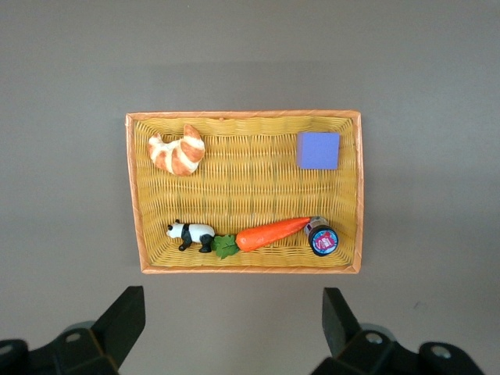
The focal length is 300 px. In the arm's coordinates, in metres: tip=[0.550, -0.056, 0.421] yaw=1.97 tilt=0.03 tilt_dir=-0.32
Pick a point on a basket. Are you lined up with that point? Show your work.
Basket: pixel (247, 183)
Going straight down, the gripper lands at: (251, 199)
Offset right in the picture ≈ -0.008 m
Offset up in the picture ≈ 0.029 m
Picture right, in the arm's axes = (cos(yaw), sin(yaw)) = (cos(1.97), sin(1.97)) = (-0.389, 0.921)
Picture up, in the arm's axes = (-sin(yaw), cos(yaw)) = (-0.921, -0.389)
Move = offset right × picture right + offset up × picture up = -0.008 × (-0.389, 0.921) + 0.029 × (-0.921, -0.389) = (-0.024, -0.019) m
New position = tip + move = (0.550, -0.056) + (-0.024, -0.019) = (0.526, -0.075) m
Length of the move = √((-0.024)² + (-0.019)²) = 0.031 m
Lined up (within 0.02 m)? 0.031 ≥ 0.02, so no
